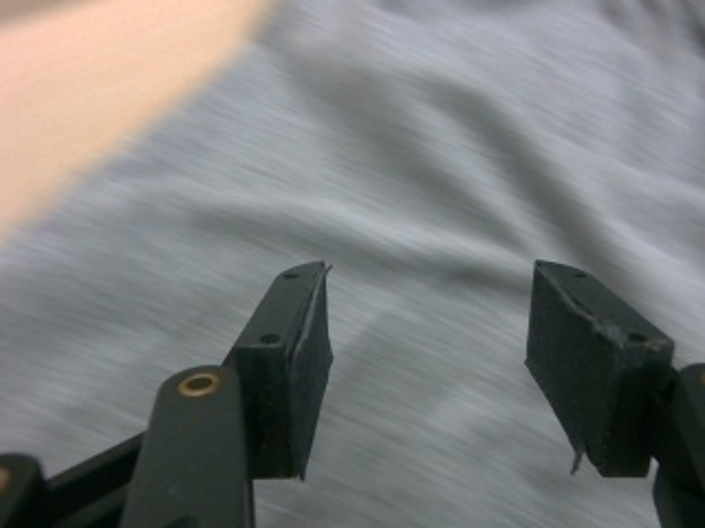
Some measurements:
<question>Please report the distance between the lens and the point at <430, 337>.</question>
<answer>About 5.6 in.</answer>
<question>Estimate the camera's range to the point at <56, 227>.</question>
<answer>About 5.9 in.</answer>
<question>Depth reading at the point at <358, 449>?</question>
<answer>About 4.9 in.</answer>
<question>The point at <578, 73> — depth?</question>
<answer>About 8.5 in.</answer>
<question>What's the distance from my viewpoint to the point at <126, 342>?</question>
<answer>About 5.3 in.</answer>
<question>Is the point at <690, 463> farther from the camera than the point at <633, 185>, or is it the other way around?</question>
<answer>The point at <633, 185>.</answer>
